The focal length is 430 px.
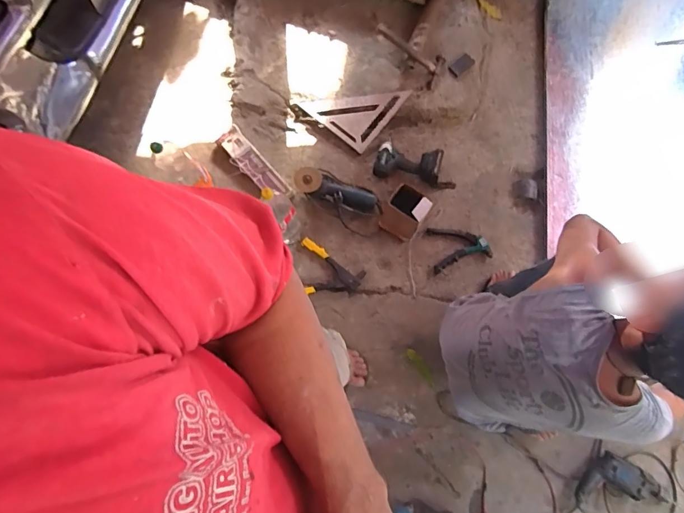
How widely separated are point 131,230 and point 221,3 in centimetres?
203.4

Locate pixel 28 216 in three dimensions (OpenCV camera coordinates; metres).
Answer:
(-0.101, -0.013, 0.149)

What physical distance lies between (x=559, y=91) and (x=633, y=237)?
0.675 m

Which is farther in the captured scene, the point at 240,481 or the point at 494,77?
the point at 494,77

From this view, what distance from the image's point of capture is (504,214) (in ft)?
5.070

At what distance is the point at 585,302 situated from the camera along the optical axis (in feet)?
2.632

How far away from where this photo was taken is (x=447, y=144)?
5.527 ft

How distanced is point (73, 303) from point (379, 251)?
1.372m

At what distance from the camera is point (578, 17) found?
178.5 centimetres

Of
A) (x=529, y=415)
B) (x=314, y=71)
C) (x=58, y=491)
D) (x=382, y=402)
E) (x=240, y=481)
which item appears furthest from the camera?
(x=314, y=71)

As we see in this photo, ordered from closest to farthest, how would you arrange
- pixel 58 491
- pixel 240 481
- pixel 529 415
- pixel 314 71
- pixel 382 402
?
pixel 58 491 → pixel 240 481 → pixel 529 415 → pixel 382 402 → pixel 314 71

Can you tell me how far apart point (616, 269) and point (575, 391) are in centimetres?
32.3

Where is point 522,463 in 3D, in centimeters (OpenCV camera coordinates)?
(59.8, 68.5, 137.2)

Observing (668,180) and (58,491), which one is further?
(668,180)

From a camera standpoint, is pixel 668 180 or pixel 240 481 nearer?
pixel 240 481

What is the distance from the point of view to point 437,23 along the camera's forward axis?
69.71 inches

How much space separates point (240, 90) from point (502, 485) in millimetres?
1670

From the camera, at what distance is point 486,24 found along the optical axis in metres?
1.819

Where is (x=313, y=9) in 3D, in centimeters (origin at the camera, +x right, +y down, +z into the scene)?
(-11.1, -100.4, 176.0)

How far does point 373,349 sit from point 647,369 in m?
0.858

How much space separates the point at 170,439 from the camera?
209mm

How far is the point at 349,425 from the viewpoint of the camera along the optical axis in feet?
1.163

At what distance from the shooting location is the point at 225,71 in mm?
1730
